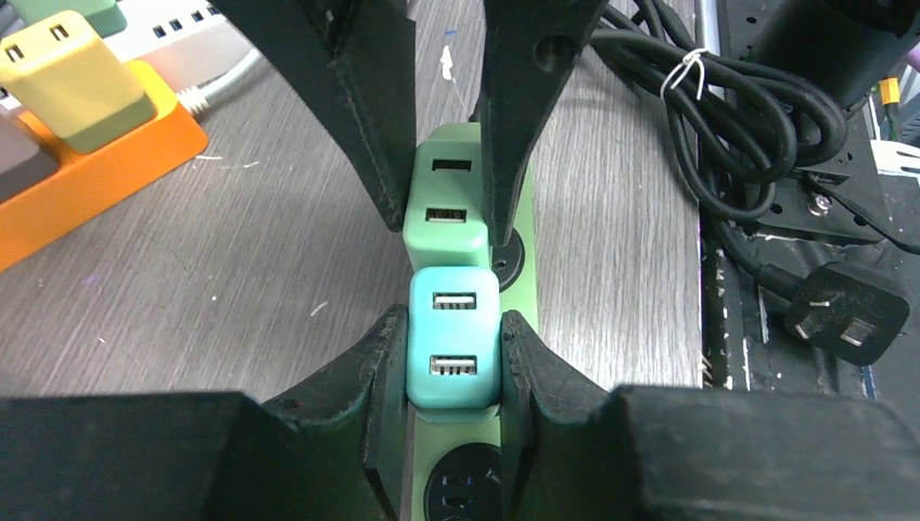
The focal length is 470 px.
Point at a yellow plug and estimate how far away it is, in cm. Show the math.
Location: (68, 80)
Opposite edges: (34, 115), (109, 50)
Size in the image = sqrt((109 - 34)^2 + (115 - 50)^2) = 99 px
Actual size: about 4.1 cm
Distance = focal length * actual size / size in the image = 470 * 4.1 / 99 = 19.5 cm
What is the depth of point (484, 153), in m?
0.120
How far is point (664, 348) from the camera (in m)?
0.210
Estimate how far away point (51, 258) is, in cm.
22.8
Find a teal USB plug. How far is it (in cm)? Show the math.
Location: (455, 309)
Opposite edges: (452, 422), (454, 267)
Size in the image = sqrt((454 - 452)^2 + (422 - 267)^2) = 155 px
Actual size: about 4.2 cm
Distance = focal length * actual size / size in the image = 470 * 4.2 / 155 = 12.7 cm
